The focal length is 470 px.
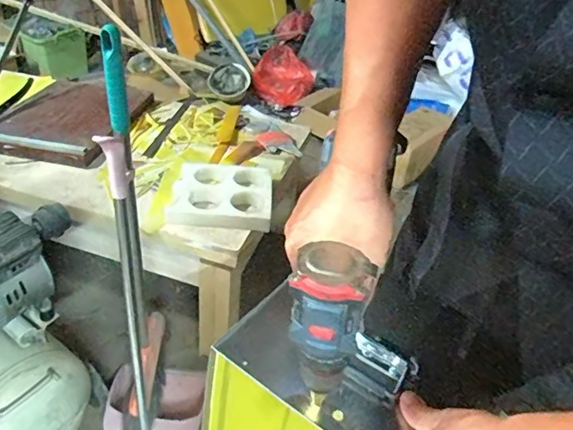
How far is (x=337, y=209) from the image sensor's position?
1.332 ft

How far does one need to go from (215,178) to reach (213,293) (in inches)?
11.30

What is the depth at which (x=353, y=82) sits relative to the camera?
38.6 centimetres

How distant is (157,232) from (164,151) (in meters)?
0.35

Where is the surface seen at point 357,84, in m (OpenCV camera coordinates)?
(0.055, -0.104, 0.384)

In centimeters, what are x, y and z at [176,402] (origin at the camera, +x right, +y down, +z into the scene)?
(-26.2, 44.4, 111.5)

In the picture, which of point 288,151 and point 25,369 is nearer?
point 25,369

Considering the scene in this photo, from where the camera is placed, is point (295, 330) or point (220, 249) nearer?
point (295, 330)

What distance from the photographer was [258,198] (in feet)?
3.77

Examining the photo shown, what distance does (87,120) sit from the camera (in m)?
1.36

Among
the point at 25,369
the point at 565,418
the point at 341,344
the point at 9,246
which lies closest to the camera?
the point at 565,418

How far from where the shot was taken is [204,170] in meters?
1.22

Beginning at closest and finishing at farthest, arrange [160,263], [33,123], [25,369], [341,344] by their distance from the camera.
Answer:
[341,344], [25,369], [160,263], [33,123]

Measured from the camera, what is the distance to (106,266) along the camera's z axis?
1600 mm

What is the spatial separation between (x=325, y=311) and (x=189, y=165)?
949 millimetres

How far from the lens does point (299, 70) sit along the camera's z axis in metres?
2.63

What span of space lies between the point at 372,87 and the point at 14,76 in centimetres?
199.0

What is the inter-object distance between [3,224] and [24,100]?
2.779 ft

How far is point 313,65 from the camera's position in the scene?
2788mm

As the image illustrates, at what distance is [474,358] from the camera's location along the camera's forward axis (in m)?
0.51

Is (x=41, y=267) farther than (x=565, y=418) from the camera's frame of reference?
Yes

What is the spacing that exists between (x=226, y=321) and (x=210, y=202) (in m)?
0.29

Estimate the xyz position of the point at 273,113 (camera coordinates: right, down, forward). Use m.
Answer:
(-0.077, -0.556, 2.576)
